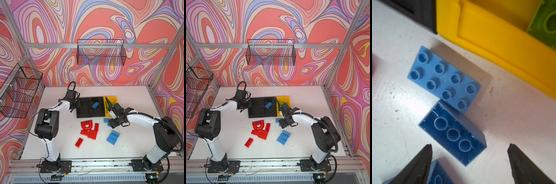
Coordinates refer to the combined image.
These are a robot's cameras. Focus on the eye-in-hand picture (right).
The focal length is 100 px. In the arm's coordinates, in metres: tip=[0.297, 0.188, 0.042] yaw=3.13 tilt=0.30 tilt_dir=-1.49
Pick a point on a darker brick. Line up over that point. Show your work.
Darker brick: pixel (453, 135)
Where the gripper would land: (469, 142)
Error right in the image: about -0.017 m
Error up in the image: about 0.006 m
Image right, in the arm's axes = (cos(yaw), sin(yaw)) = (cos(3.13), sin(3.13)) = (-1.000, 0.012)
Image up, in the arm's axes = (-sin(yaw), cos(yaw)) = (-0.012, -1.000)
Move = error right * image right + error up * image up = -0.017 * (-1.000, 0.012) + 0.006 * (-0.012, -1.000) = (0.017, -0.006) m
Target = tip + move = (0.297, 0.188) + (0.017, -0.006) = (0.314, 0.182) m
Distance to move = sqrt(0.017^2 + (-0.006)^2) = 0.018 m
Lined up already (within 0.02 m)? 0.018 < 0.02, so yes
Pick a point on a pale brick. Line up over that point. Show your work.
Pale brick: pixel (444, 79)
Where the gripper would land: (469, 142)
Error right in the image: about -0.023 m
Error up in the image: about 0.060 m
Image right, in the arm's axes = (cos(yaw), sin(yaw)) = (cos(3.13), sin(3.13)) = (-1.000, 0.012)
Image up, in the arm's axes = (-sin(yaw), cos(yaw)) = (-0.012, -1.000)
Move = error right * image right + error up * image up = -0.023 * (-1.000, 0.012) + 0.060 * (-0.012, -1.000) = (0.022, -0.060) m
Target = tip + move = (0.297, 0.188) + (0.022, -0.060) = (0.319, 0.128) m
Distance to move = sqrt(0.022^2 + (-0.060)^2) = 0.064 m
Lined up already (within 0.02 m)? 0.064 >= 0.02, so no
